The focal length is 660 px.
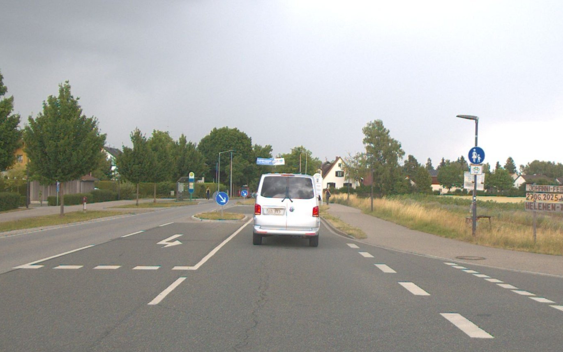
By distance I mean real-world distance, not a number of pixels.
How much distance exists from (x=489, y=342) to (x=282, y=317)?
2488mm

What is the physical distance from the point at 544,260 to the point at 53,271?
11.3 meters

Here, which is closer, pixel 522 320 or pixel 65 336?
pixel 65 336

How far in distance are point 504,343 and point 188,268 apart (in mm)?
7288

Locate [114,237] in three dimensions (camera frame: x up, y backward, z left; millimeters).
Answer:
(-1836, -20851, 5218)

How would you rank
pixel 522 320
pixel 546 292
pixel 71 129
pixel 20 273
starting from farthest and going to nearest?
pixel 71 129 → pixel 20 273 → pixel 546 292 → pixel 522 320

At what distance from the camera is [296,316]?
8.06m

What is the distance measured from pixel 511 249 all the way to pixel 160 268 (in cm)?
1104

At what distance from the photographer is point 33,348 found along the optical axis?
6.37m

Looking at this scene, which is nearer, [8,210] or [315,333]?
[315,333]

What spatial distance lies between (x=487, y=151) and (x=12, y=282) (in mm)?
16378

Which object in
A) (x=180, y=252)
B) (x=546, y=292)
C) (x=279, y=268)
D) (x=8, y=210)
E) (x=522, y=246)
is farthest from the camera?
(x=8, y=210)

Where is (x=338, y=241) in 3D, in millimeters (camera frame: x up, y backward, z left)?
(-1960, -20827, -1802)

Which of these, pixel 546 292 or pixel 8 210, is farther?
pixel 8 210

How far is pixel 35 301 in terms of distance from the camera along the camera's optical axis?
9.04 m

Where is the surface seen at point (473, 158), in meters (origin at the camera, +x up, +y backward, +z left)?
(0.57, -22.58, -6.57)

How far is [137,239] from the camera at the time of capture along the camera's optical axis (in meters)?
19.8

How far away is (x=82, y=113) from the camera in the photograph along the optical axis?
3884 cm

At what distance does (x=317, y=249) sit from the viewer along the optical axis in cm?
1777

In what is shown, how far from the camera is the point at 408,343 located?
6.66m

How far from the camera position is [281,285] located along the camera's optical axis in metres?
10.7

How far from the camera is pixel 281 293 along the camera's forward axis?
9.90m

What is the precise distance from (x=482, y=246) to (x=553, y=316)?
39.9ft
